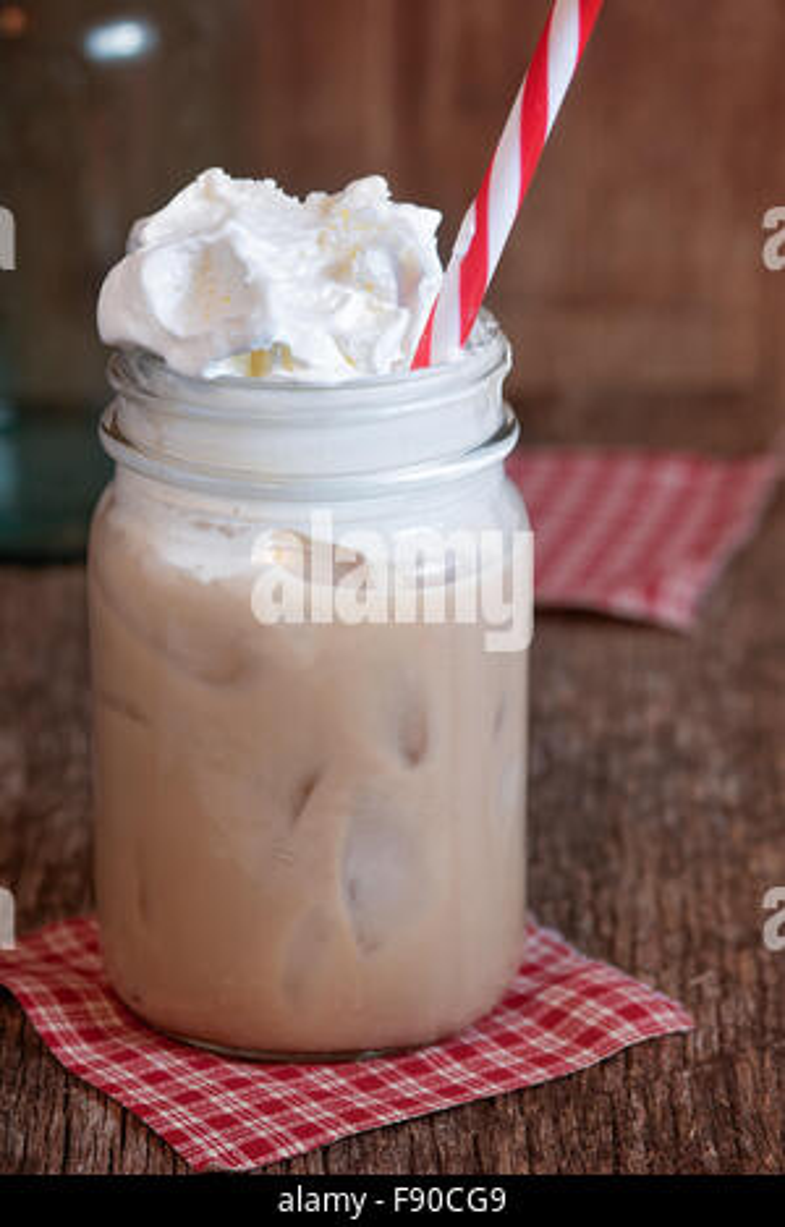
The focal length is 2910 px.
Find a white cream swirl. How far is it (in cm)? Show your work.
Position in the image: (276, 281)
Edges: (103, 289), (440, 273)
Span in the image = sqrt((440 - 103)^2 + (289 - 273)^2) = 337 px
True span ≈ 6.3 cm
Depth = focal length * true span / span in the image = 2910 * 6.3 / 337 = 54.4 cm
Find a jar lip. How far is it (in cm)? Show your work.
Position in the image: (302, 393)
Edges: (113, 388), (506, 367)
Span in the image = sqrt((506 - 113)^2 + (388 - 367)^2) = 394 px
True span ≈ 7.3 cm
Depth = focal length * true span / span in the image = 2910 * 7.3 / 394 = 53.9 cm
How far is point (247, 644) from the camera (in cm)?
54.8
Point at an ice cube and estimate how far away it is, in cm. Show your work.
Position in the image: (380, 875)
Edges: (372, 794), (380, 948)
Span in the image = sqrt((380 - 372)^2 + (948 - 794)^2) = 154 px
True span ≈ 3.0 cm
Depth = focal length * true span / span in the image = 2910 * 3.0 / 154 = 56.7 cm
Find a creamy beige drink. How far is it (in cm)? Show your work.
Position in the image: (302, 728)
Edges: (278, 344), (317, 1050)
Span in the image = sqrt((317 - 278)^2 + (1050 - 344)^2) = 707 px
True span ≈ 13.7 cm
Depth = focal length * true span / span in the image = 2910 * 13.7 / 707 = 56.4 cm
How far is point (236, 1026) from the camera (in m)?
0.574
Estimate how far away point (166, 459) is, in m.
0.550
